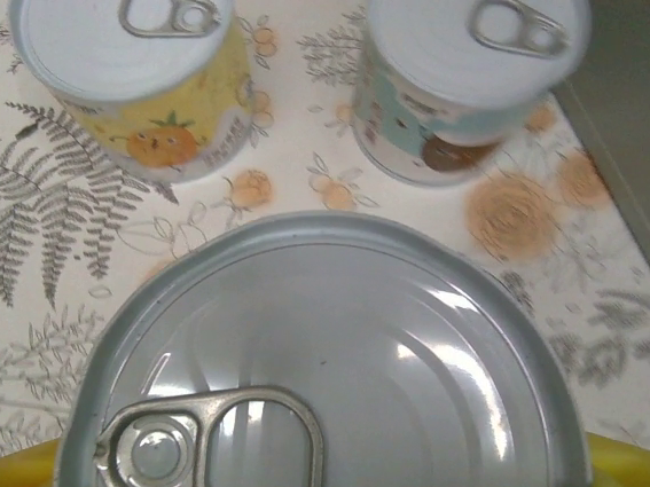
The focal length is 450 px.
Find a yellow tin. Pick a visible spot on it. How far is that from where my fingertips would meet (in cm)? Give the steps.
Where the fingertips would meet: pixel (323, 438), depth ≈ 9.4 cm
Yellow tin: pixel (145, 86), depth ≈ 14.4 cm
Forward = object depth − fingertip depth = 14.4 − 9.4 = 5.0 cm
Right of the fingertips ≈ -5.7 cm
Down from the fingertips ≈ -9.6 cm
Total distance = √(forward² + right² + down²) = √(5.0² + (-5.7)² + (-9.6)²) = 12.2 cm
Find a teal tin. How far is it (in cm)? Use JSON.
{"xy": [448, 92], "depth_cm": 14.4}
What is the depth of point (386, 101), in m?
0.16
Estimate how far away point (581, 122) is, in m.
0.20
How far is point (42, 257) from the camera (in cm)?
19.2
